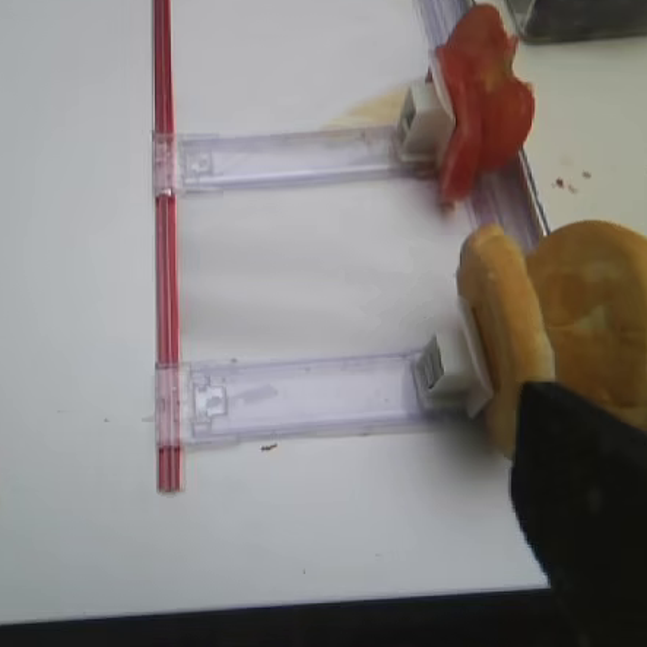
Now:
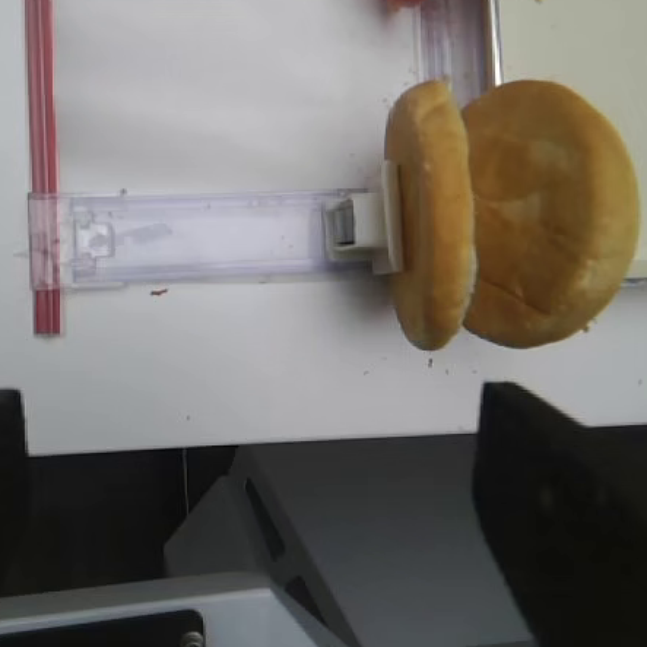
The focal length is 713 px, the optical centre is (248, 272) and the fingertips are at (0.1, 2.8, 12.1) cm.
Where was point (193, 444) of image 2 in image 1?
[312, 605]
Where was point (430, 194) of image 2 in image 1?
[498, 297]
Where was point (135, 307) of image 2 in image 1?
[248, 462]
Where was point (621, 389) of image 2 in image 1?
out of view
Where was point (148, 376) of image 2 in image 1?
[262, 528]
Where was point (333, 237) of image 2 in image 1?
[424, 383]
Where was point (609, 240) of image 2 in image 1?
out of view
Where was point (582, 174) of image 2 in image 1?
[631, 275]
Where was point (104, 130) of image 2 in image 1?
[218, 312]
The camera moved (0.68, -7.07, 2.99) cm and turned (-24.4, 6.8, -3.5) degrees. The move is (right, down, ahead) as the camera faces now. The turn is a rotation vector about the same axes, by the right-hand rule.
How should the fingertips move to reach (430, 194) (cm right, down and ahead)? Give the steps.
Same point in image 1: (498, 297)
Lens distortion: small
Without the rotation = (498, 297) rotated by (24.4, -6.8, 3.5) degrees = (428, -3)
Shift in y = -3 - 194 = -197 px
Pixels from centre = -3 - 272 = -275 px
Depth = (focal length * move down - pixels from centre * move ahead) / shift = (713 * (-7.07) - (-275) * 2.99) / (-197) = (-5040.91 - (-822.25)) / (-197) = -4218.66 / (-197) = 21.4 cm
Right of the camera = (x - centre x) * depth / focal length = (430 - 248) * 21.4 / 713 = 5.5 cm
Down from the camera = (y - centre y) * depth / focal length = (194 - 272) * 21.4 / 713 = -2.3 cm
Offset = (right, down, depth) - fingertips = (5.5, -2.3, 21.4) - (0.1, 2.8, 12.1) = (5.4, -5.1, 9.3) cm
Between the fingers? no
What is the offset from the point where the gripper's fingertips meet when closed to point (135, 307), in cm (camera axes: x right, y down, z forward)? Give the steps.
Same point in image 1: (248, 462)
Lens distortion: small
Without the rotation = (248, 462) rotated by (24.4, -6.8, 3.5) degrees = (160, 150)
Shift in y = 150 - 307 = -157 px
Pixels from centre = 150 - 272 = -122 px
Depth = (focal length * move down - pixels from centre * move ahead) / shift = (713 * (-7.07) - (-122) * 2.99) / (-157) = (-5040.91 - (-364.78)) / (-157) = -4676.13 / (-157) = 29.8 cm
Right of the camera = (x - centre x) * depth / focal length = (135 - 248) * 29.8 / 713 = -4.7 cm
Down from the camera = (y - centre y) * depth / focal length = (307 - 272) * 29.8 / 713 = 1.5 cm
Offset = (right, down, depth) - fingertips = (-4.7, 1.5, 29.8) - (0.1, 2.8, 12.1) = (-4.8, -1.3, 17.7) cm
Between the fingers? no
